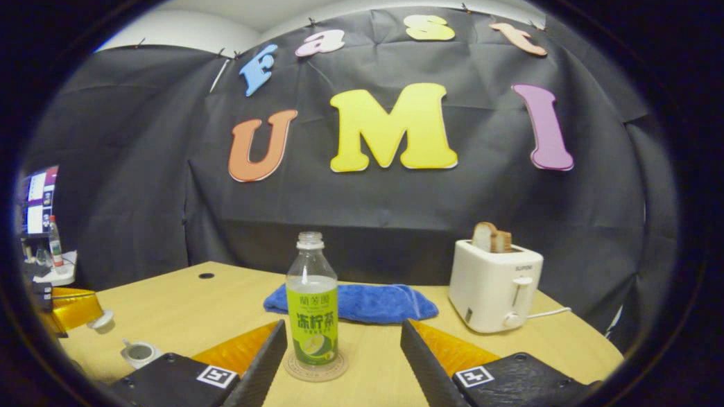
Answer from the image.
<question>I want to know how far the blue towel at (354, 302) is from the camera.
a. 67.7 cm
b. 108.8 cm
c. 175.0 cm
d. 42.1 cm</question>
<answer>d. 42.1 cm</answer>
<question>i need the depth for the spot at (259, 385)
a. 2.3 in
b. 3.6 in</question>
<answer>a. 2.3 in</answer>
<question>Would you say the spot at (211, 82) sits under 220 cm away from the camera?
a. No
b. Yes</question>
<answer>b. Yes</answer>
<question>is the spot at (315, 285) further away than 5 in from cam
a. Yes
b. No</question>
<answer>a. Yes</answer>
